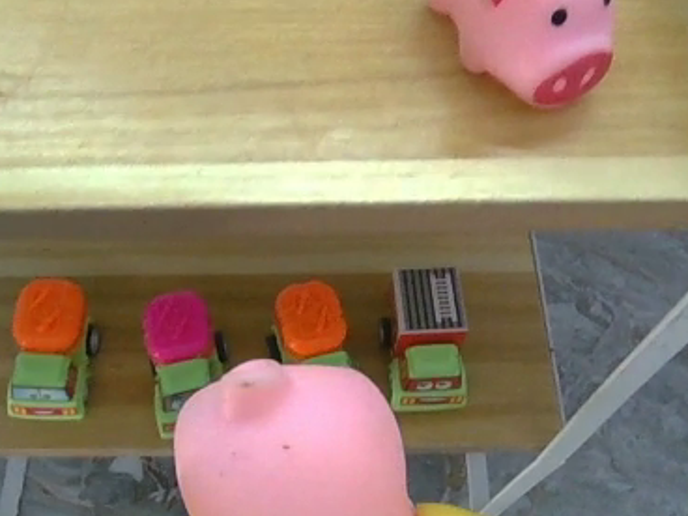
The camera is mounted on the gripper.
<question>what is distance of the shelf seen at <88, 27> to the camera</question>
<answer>0.159 metres.</answer>
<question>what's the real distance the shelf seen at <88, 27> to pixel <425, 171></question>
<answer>0.081 metres.</answer>
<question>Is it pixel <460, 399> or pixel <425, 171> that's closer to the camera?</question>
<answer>Pixel <425, 171>.</answer>
